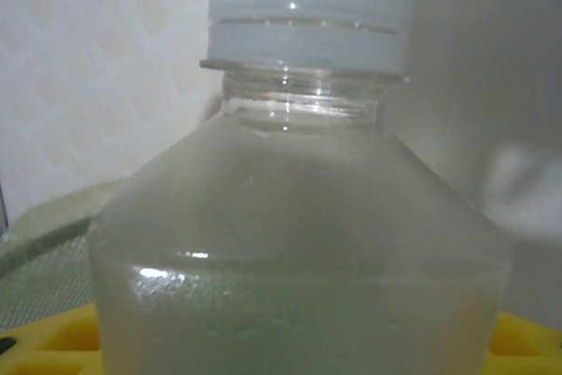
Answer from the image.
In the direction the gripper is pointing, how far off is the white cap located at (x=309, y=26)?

1.0cm.

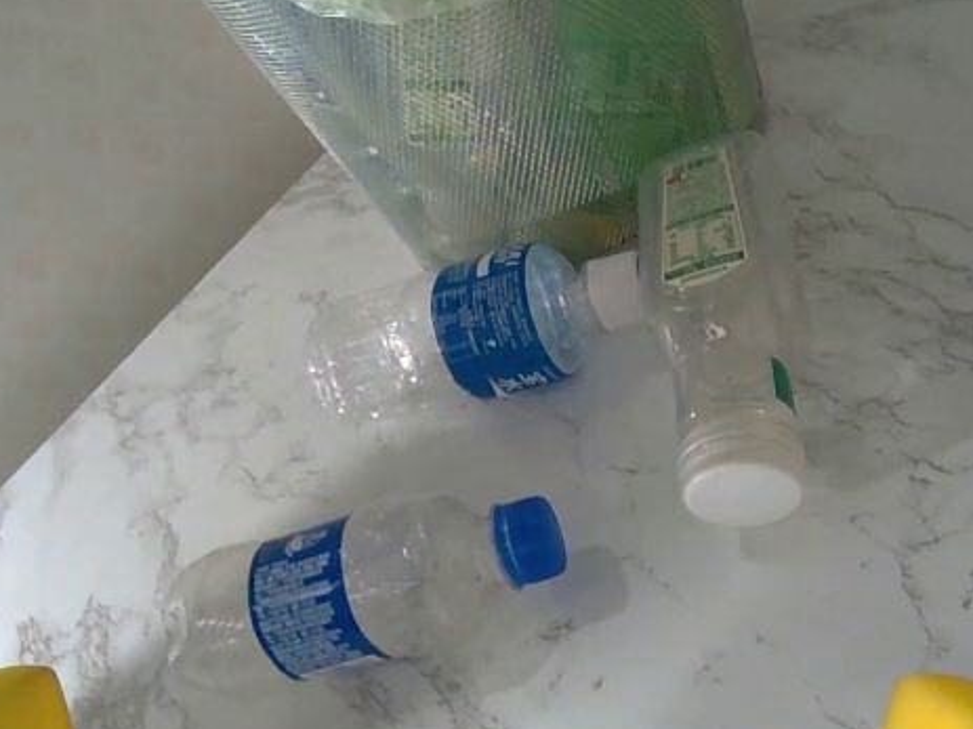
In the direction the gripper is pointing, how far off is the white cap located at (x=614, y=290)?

25.9cm.

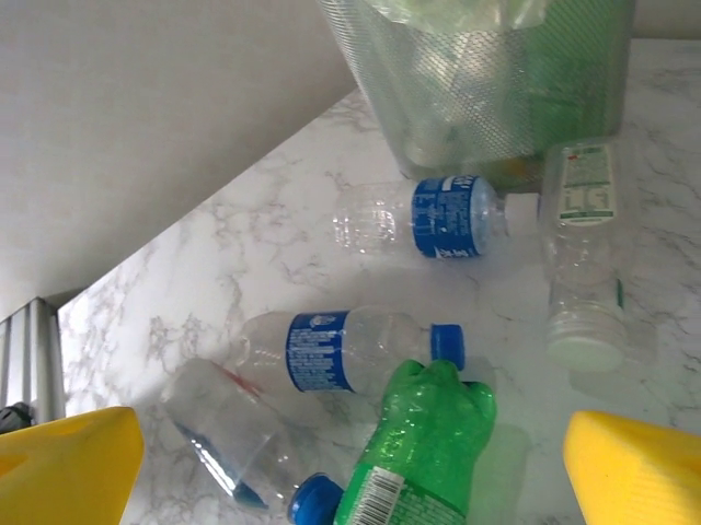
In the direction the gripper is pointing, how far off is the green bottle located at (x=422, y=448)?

8.4cm.

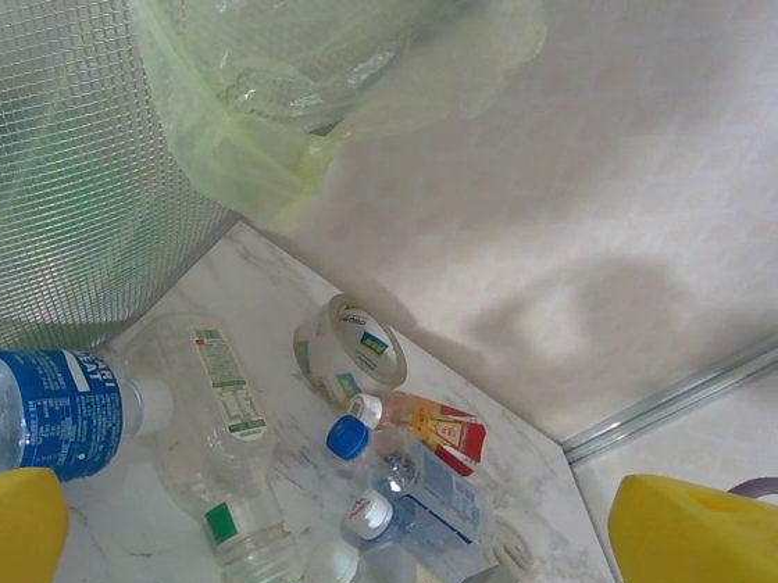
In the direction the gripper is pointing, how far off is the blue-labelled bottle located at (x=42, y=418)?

10.7cm.

